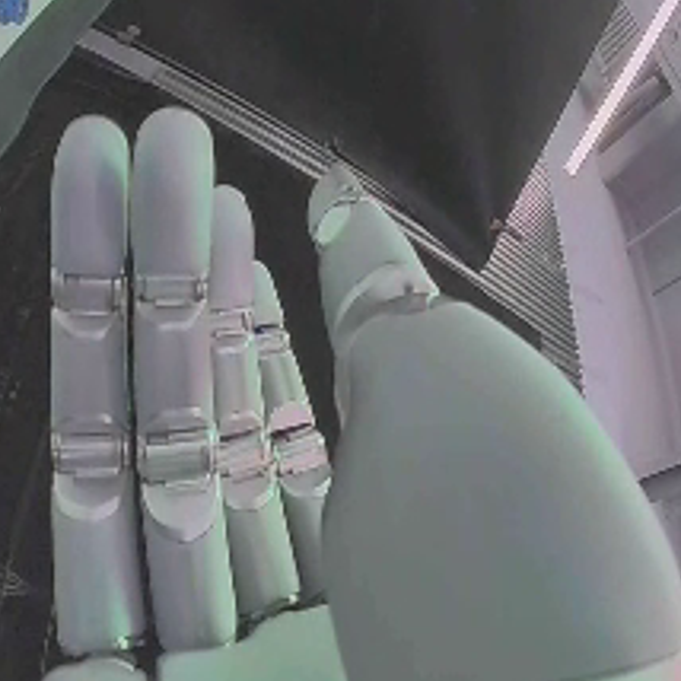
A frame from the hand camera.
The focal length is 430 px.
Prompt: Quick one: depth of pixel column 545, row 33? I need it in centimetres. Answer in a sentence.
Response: Pixel column 545, row 33 sits 109.0 centimetres from the camera.

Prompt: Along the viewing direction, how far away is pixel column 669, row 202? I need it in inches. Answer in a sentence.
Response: The distance between the lens and pixel column 669, row 202 is 91.2 inches.

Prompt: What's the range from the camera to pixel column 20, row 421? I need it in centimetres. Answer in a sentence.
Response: Pixel column 20, row 421 lies at roughly 65.3 centimetres from the camera.

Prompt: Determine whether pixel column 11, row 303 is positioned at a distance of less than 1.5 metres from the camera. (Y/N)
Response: Y.

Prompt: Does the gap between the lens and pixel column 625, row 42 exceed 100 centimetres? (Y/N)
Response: Y.

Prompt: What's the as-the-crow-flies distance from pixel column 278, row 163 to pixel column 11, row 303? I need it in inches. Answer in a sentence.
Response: Pixel column 278, row 163 and pixel column 11, row 303 are 24.2 inches apart.

